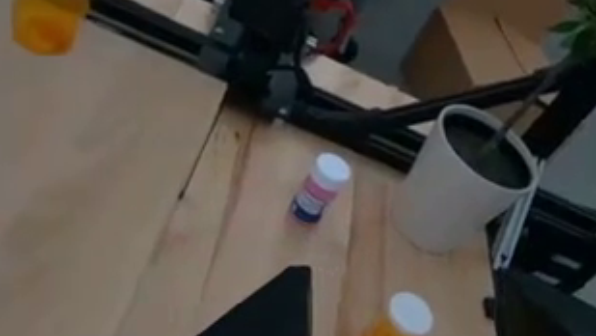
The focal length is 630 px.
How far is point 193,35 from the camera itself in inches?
28.86

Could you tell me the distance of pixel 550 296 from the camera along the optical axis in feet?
0.291

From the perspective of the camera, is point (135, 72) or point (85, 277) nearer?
point (85, 277)

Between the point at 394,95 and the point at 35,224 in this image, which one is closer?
the point at 35,224

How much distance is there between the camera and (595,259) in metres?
0.873

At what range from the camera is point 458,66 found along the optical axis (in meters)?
2.345

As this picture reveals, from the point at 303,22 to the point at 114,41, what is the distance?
248 mm

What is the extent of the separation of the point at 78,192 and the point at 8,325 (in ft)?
0.329

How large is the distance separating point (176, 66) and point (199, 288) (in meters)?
0.198

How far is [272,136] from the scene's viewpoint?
0.770 meters

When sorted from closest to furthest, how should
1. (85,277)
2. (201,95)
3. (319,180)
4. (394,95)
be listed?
(85,277) → (201,95) → (319,180) → (394,95)

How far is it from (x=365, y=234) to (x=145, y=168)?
1.105ft

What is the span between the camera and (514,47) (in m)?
2.624

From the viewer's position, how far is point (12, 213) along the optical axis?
379mm

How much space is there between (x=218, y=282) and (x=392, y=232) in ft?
0.787

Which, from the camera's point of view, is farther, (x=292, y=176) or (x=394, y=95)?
(x=394, y=95)

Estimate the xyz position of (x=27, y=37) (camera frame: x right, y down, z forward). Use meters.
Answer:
(-0.172, -0.083, 0.420)

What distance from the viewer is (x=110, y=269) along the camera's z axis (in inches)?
14.88

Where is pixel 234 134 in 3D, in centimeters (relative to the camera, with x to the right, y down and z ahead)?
(-7.3, -3.9, 74.5)

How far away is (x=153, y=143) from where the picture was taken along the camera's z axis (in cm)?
46.3

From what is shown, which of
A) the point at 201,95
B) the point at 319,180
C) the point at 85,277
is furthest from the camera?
the point at 319,180

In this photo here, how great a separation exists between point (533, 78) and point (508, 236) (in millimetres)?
202

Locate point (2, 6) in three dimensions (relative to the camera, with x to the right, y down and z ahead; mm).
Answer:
(-223, -122, 501)
